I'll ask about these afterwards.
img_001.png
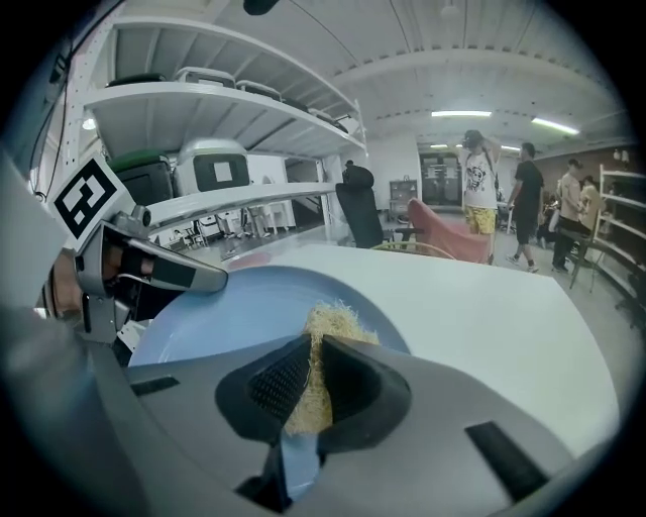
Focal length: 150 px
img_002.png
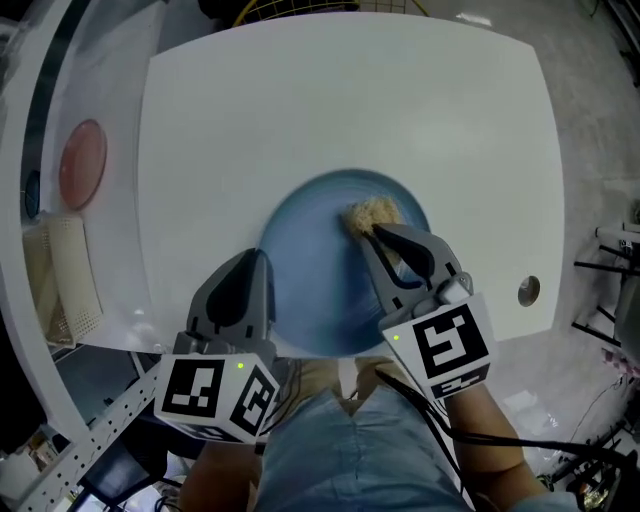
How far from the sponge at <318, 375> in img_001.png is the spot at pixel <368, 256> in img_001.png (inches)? approximately 14.1 inches
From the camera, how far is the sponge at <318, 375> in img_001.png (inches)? approximately 4.0 inches
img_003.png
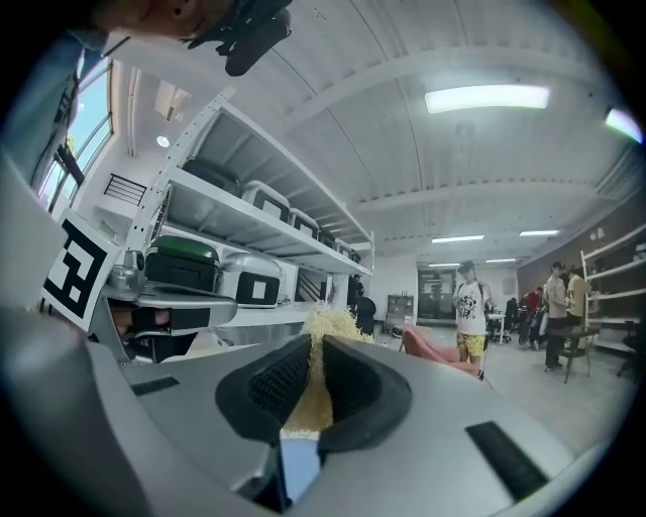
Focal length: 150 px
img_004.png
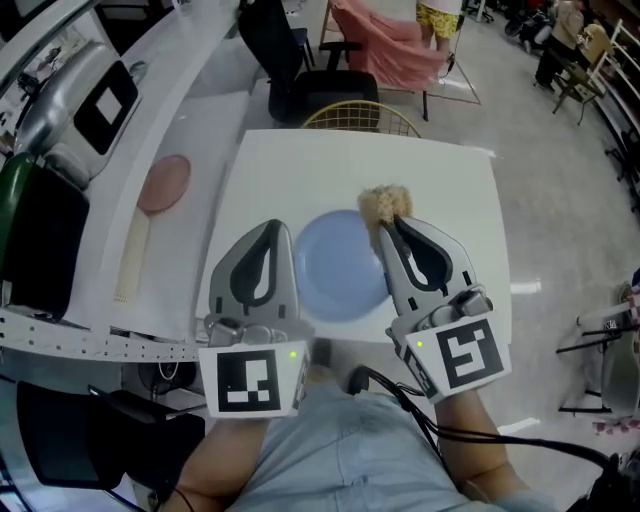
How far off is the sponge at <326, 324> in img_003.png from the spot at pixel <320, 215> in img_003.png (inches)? approximately 53.8 inches
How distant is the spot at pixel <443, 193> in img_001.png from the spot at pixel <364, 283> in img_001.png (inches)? approximately 211.1 inches
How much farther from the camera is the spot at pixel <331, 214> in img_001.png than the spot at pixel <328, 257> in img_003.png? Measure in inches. 28.7 inches
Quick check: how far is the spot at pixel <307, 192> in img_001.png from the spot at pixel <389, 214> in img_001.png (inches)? approximately 172.4 inches
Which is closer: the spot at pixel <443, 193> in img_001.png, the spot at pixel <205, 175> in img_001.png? the spot at pixel <205, 175> in img_001.png
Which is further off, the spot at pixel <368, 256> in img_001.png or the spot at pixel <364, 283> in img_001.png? the spot at pixel <368, 256> in img_001.png
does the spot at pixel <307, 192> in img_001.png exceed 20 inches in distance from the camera yes
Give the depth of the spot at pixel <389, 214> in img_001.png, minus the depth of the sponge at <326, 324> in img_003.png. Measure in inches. 167.9 inches
